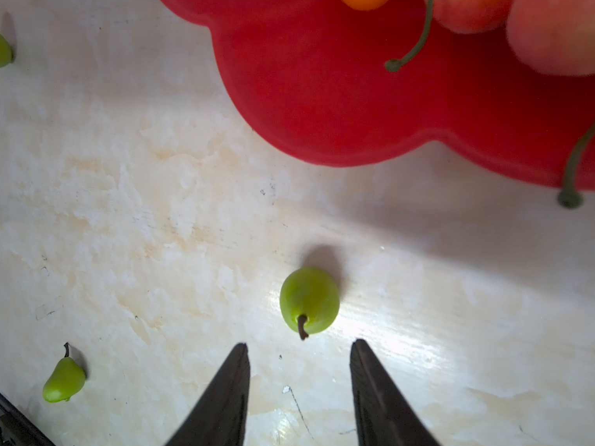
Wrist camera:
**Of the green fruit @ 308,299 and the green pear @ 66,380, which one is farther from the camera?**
The green pear.

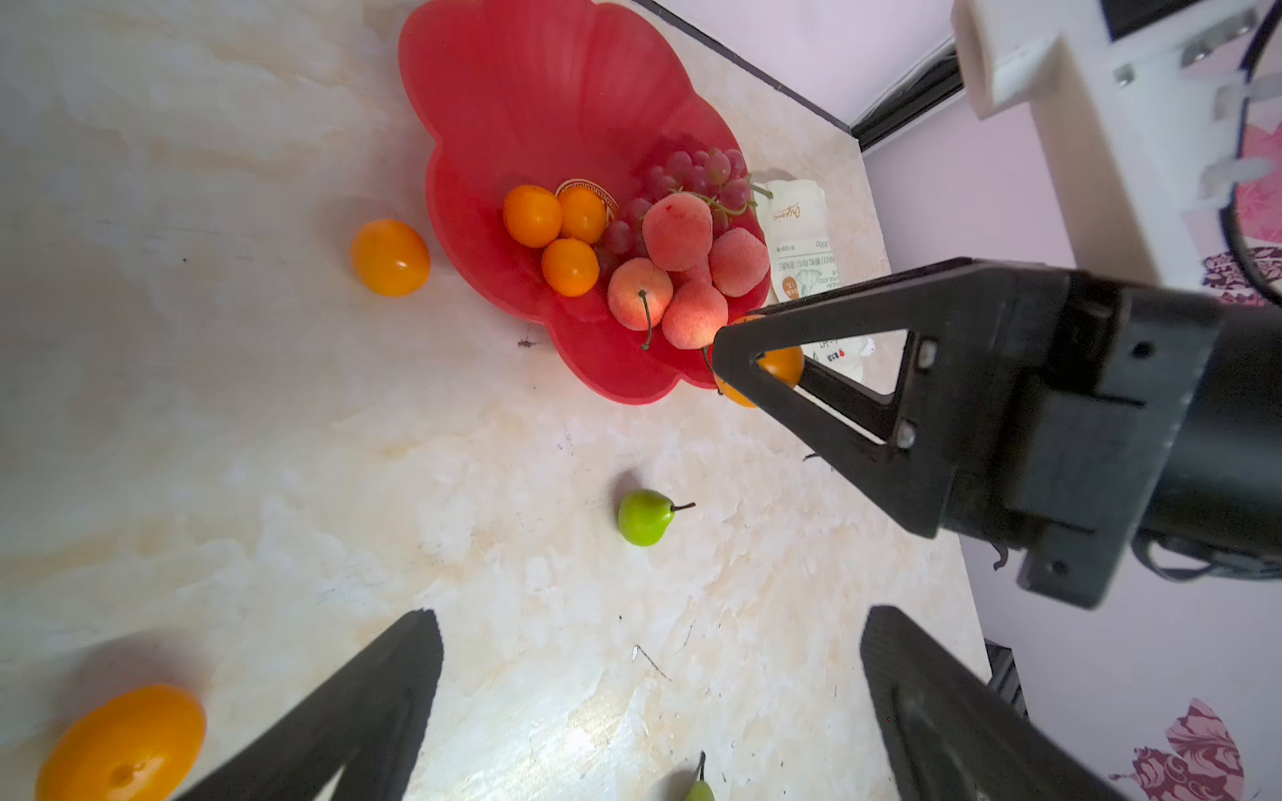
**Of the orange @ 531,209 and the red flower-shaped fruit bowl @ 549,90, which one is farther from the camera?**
The red flower-shaped fruit bowl.

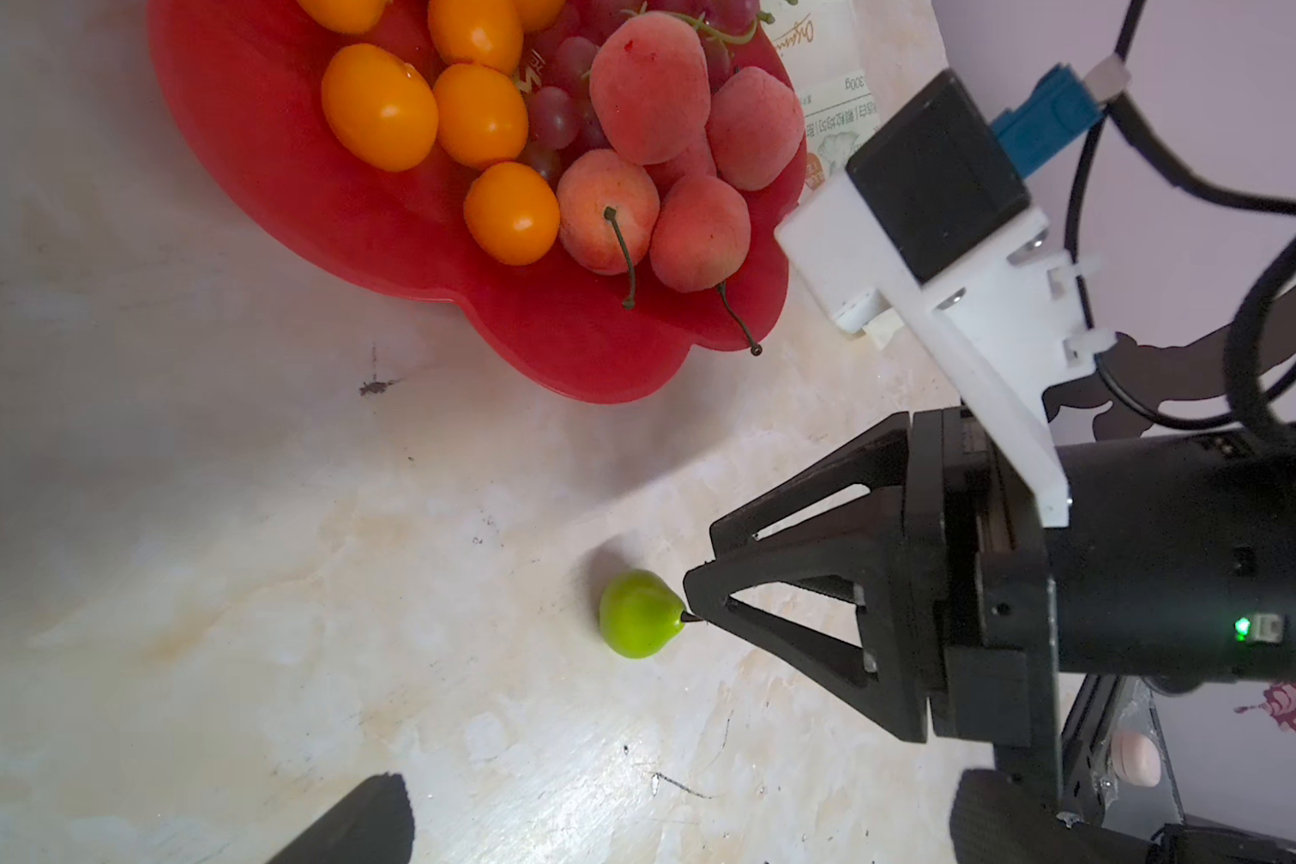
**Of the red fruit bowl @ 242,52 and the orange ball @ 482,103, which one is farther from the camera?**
The orange ball.

